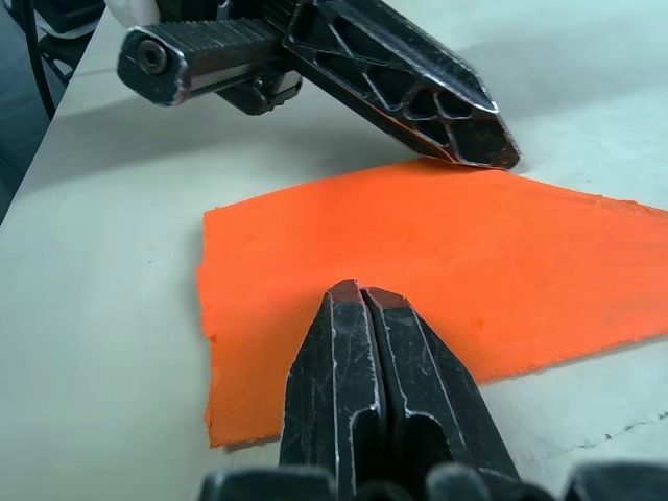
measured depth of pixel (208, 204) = 13.6 centimeters
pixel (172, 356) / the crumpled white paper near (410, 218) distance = crumpled white paper not visible
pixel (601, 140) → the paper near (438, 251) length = 6.7 centimeters
